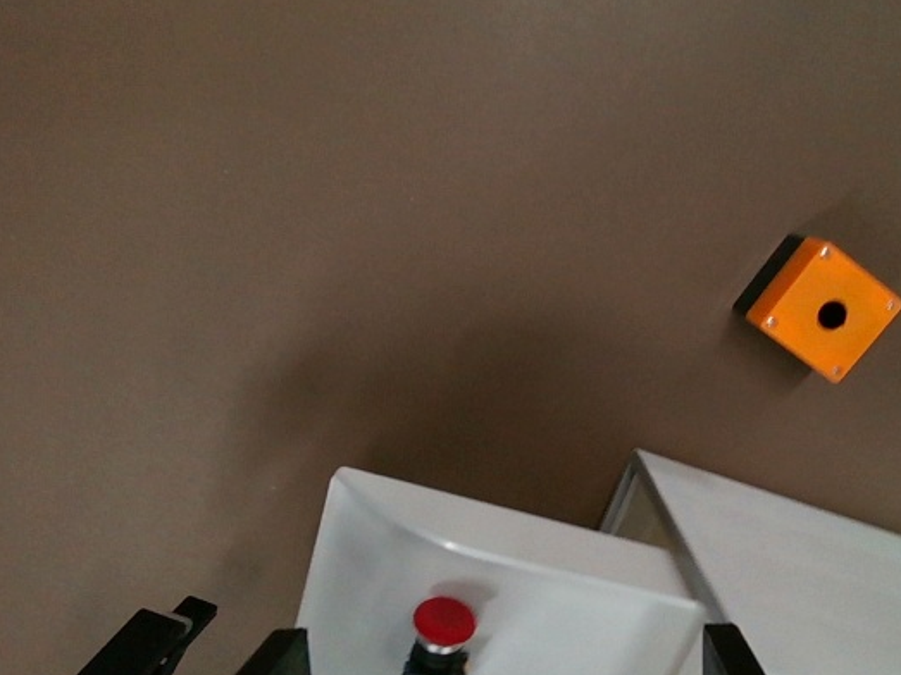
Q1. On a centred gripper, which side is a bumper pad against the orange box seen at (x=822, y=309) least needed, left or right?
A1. left

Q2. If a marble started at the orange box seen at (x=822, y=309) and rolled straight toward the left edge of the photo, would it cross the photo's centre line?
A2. yes

